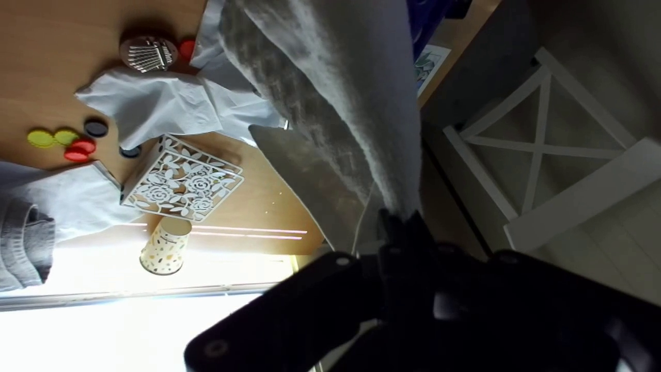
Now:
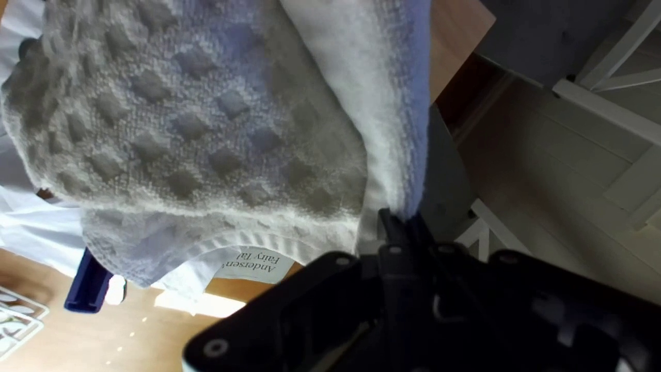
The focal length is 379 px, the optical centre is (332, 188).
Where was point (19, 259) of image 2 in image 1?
[224, 137]
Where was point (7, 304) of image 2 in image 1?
[220, 167]
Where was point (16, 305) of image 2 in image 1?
[223, 167]
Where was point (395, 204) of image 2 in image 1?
moved
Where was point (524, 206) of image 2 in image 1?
[587, 47]
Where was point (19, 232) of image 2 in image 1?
[230, 119]
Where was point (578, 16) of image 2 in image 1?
out of view
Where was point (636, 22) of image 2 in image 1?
out of view
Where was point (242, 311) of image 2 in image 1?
on the gripper
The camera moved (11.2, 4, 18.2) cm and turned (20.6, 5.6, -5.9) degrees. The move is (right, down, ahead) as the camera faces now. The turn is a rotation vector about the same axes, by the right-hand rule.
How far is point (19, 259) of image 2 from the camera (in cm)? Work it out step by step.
In image 1: (224, 137)
Lens distortion: small
Corrected for the turn = (224, 137) rotated by (-20.6, -5.6, 5.9) degrees = (180, 262)
Parallax in x = 180 - 19 = 161 px
Pixels from centre = 180 - 332 = -152 px
Depth = (focal length * move right - pixels from centre * move ahead) / parallax = (379 * 11.2 - (-152) * 18.2) / 161 = (4244.8 - (-2766.4)) / 161 = 7011.2 / 161 = 43.5 cm
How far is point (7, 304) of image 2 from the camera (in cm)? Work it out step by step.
In image 1: (220, 167)
Lens distortion: small
Corrected for the turn = (220, 167) rotated by (-20.6, -5.6, 5.9) degrees = (168, 294)
Parallax in x = 168 - 7 = 161 px
Pixels from centre = 168 - 332 = -164 px
Depth = (focal length * move right - pixels from centre * move ahead) / parallax = (379 * 11.2 - (-164) * 18.2) / 161 = (4244.8 - (-2984.8)) / 161 = 7229.6 / 161 = 44.9 cm
